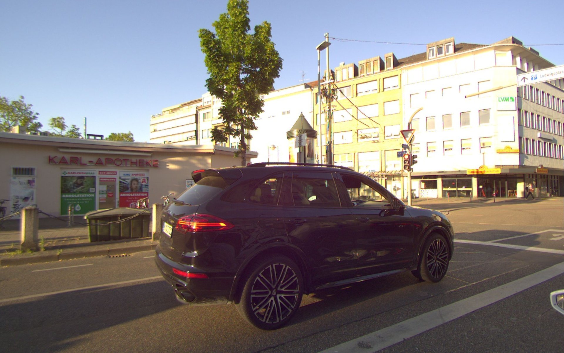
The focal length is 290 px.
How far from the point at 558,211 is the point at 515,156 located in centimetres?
2155

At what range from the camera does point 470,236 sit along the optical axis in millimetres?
7853

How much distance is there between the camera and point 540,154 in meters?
36.1

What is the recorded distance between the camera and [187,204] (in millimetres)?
2897

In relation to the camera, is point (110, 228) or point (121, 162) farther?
point (121, 162)

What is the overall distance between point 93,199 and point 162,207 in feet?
52.7

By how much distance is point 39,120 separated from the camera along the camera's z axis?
2745 cm

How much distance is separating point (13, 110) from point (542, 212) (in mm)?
38837

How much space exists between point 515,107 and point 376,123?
50.4 ft

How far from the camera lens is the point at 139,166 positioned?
679 inches

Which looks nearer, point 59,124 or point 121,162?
point 121,162

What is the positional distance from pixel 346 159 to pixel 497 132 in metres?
17.8

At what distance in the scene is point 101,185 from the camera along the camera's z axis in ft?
53.5

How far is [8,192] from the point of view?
45.5ft

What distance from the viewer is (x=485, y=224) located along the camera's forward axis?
1077 cm

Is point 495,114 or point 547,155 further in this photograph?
point 547,155

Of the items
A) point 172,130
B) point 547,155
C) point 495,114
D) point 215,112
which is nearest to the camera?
point 215,112

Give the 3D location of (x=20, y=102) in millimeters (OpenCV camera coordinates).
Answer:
(-24614, -6801, 27019)

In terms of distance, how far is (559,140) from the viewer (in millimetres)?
39913

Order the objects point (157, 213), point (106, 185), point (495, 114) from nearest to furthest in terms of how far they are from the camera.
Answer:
point (157, 213), point (106, 185), point (495, 114)

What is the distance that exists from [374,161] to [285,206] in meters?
38.6

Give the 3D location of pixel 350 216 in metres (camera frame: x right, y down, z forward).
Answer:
(0.82, 0.45, 3.57)

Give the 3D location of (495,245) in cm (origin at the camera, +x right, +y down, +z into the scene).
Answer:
(497, 150, 679)
